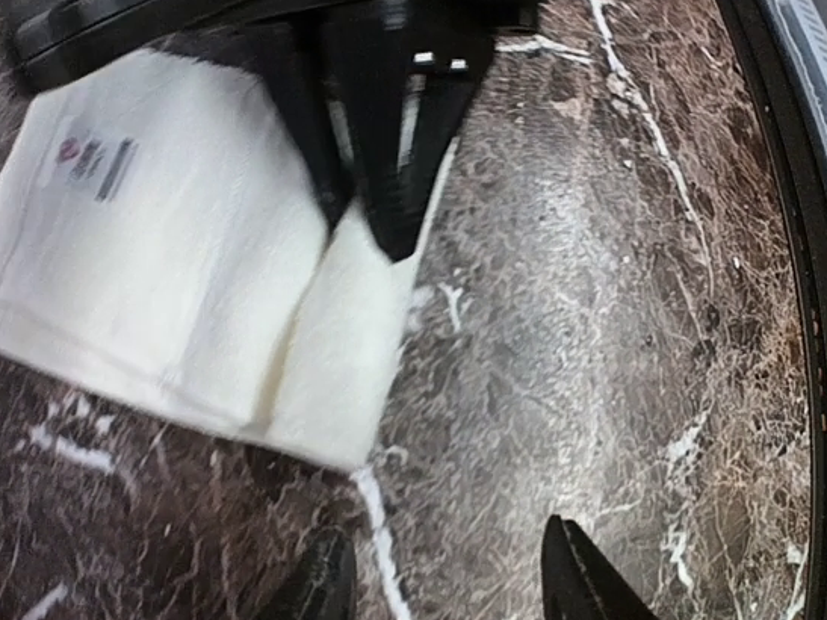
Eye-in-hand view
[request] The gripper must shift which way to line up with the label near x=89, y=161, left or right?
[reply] left
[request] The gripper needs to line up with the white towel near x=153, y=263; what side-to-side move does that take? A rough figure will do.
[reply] 0.10 m to the left
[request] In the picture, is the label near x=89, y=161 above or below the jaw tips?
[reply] above
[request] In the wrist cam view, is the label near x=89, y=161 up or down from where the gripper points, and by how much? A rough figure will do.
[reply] 0.06 m up
